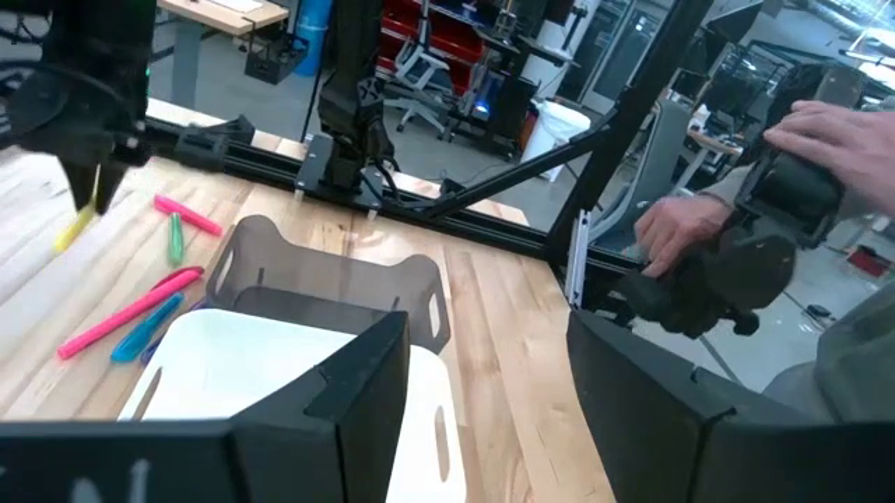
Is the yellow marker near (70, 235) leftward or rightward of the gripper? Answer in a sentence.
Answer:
For alignment with the yellow marker near (70, 235), the direction of travel is left.
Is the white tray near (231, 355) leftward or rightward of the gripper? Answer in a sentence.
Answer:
For alignment with the white tray near (231, 355), the direction of travel is left.
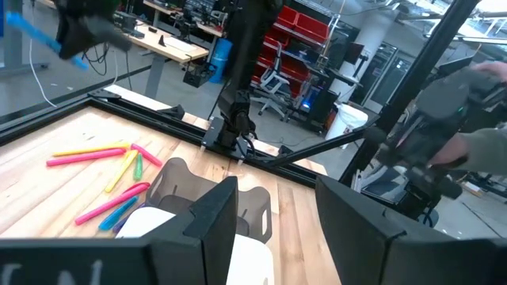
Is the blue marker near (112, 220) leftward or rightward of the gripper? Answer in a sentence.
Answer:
For alignment with the blue marker near (112, 220), the direction of travel is left.
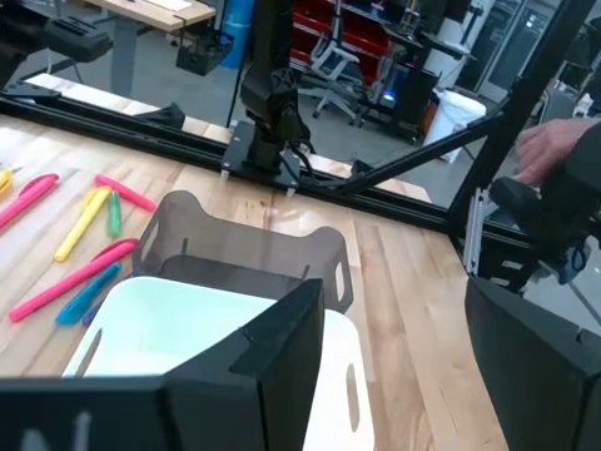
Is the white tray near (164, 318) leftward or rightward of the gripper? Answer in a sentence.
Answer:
For alignment with the white tray, the direction of travel is left.
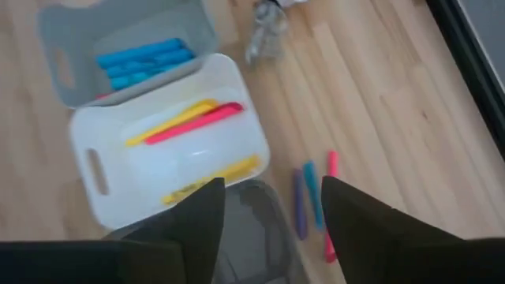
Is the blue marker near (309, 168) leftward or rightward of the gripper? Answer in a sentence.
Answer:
For alignment with the blue marker near (309, 168), the direction of travel is right.
